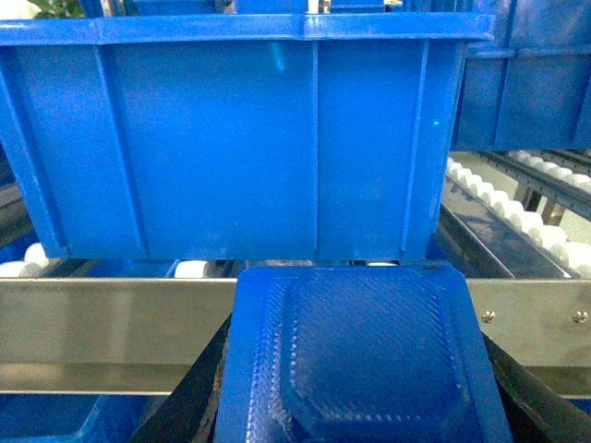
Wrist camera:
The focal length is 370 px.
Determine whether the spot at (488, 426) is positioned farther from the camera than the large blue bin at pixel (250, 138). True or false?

False.

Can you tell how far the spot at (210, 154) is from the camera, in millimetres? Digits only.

254

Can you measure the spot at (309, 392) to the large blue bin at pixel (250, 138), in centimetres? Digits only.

20.9

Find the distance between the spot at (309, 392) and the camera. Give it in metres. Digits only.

0.061

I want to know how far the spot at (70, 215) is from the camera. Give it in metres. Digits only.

0.282

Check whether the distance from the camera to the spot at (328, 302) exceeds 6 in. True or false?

False.

